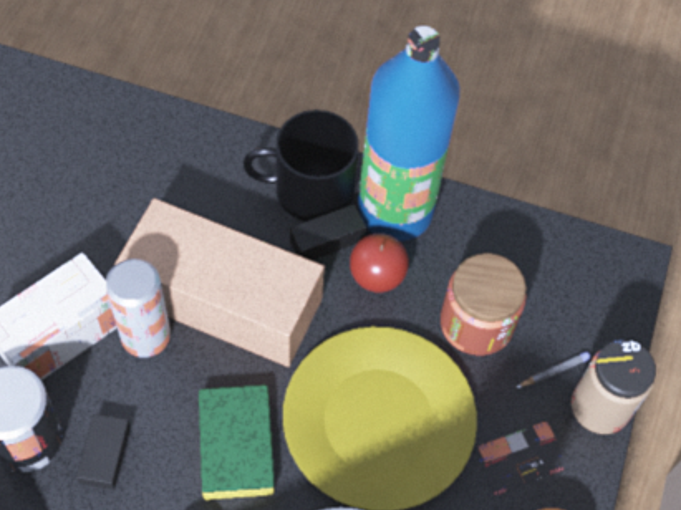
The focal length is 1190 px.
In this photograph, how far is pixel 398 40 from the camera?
7.781 ft

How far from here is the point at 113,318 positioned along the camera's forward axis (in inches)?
49.98

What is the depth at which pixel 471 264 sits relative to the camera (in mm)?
1240

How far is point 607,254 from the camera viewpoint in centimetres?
136.2

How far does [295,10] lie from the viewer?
94.33 inches

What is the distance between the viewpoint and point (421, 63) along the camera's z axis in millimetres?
1113

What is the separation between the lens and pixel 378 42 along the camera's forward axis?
2367 millimetres

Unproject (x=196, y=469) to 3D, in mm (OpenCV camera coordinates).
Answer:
(-148, 220, 1221)

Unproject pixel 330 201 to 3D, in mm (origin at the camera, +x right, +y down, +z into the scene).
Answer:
(-11, -60, 1327)

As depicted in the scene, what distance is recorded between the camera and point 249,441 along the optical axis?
3.974 feet

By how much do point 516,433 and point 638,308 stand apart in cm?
21.0

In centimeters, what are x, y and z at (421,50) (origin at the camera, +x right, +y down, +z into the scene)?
(7.5, -18.9, 109.8)

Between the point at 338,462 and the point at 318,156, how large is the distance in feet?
1.233

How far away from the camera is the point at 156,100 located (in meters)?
1.435
